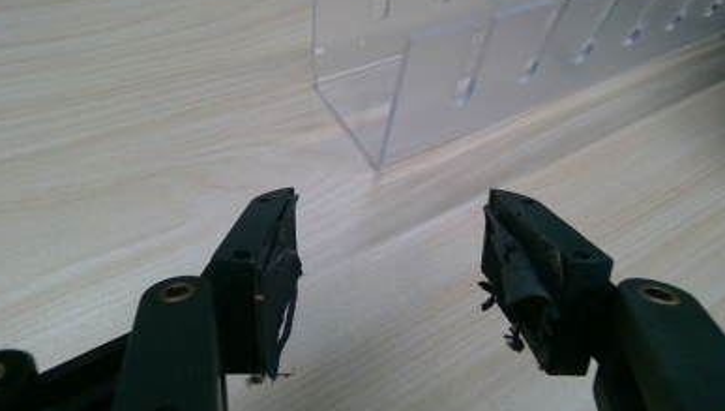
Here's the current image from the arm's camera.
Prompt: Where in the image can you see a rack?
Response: (486, 60)

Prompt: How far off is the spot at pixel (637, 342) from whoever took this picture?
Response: 0.061 m

